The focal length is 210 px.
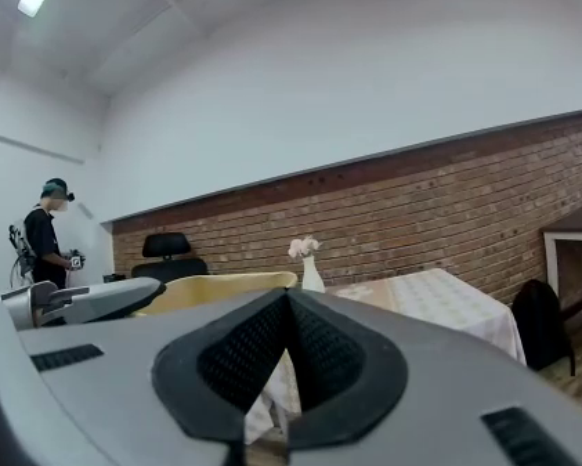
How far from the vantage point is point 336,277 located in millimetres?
1318

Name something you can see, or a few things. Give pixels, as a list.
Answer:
- container (216,286)

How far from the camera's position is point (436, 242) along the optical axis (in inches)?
44.28

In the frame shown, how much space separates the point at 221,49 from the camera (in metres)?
1.365

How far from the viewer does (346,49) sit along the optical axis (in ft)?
3.489

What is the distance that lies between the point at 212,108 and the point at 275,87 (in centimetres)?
55.8

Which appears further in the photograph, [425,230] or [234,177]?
[234,177]

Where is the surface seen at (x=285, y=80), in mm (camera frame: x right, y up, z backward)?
(-35, 1052, -1208)

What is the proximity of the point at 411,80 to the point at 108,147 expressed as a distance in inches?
124.22

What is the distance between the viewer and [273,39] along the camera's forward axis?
1.216m

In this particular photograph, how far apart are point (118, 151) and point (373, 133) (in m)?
2.586

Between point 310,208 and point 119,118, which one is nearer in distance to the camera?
point 310,208

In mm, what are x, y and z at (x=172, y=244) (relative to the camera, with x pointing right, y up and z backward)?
(-906, -114, -1500)

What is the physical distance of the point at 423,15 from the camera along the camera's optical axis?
33.66 inches

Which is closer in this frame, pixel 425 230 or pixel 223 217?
pixel 425 230

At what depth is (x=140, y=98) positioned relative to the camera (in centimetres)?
171.4

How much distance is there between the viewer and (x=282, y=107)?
1.226m

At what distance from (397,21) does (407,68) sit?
0.470 meters
